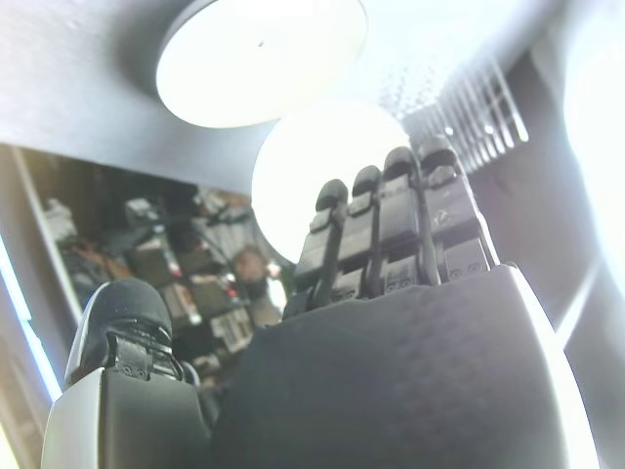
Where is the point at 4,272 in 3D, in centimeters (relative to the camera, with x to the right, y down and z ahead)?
(-46.8, 3.3, 44.4)

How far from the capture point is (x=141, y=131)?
13.23 inches

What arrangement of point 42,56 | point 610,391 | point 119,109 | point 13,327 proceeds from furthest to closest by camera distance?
point 610,391 > point 13,327 > point 119,109 > point 42,56

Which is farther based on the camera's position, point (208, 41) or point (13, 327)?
point (13, 327)

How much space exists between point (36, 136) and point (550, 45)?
2.317 ft

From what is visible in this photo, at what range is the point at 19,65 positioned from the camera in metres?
0.203

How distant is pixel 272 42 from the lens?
0.284 metres

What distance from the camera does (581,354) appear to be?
64.9 cm

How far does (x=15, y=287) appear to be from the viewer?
0.450 meters

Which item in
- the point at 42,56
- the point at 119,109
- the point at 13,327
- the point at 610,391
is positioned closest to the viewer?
the point at 42,56

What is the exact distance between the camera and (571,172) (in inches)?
25.21

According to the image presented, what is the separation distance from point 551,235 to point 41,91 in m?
0.808

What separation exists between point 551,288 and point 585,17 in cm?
48.6

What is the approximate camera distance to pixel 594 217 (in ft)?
2.028

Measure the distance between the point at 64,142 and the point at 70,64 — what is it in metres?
0.111

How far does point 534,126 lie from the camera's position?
65.6 cm

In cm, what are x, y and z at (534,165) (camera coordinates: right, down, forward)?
(42.6, -17.7, 68.2)

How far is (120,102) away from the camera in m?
0.281

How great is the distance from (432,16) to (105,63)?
319 mm

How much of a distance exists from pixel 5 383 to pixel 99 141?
344 mm

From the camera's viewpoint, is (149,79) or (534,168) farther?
(534,168)

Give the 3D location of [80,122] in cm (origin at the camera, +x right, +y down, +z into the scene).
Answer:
(-22.7, -11.3, 28.4)

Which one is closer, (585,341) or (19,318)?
(19,318)
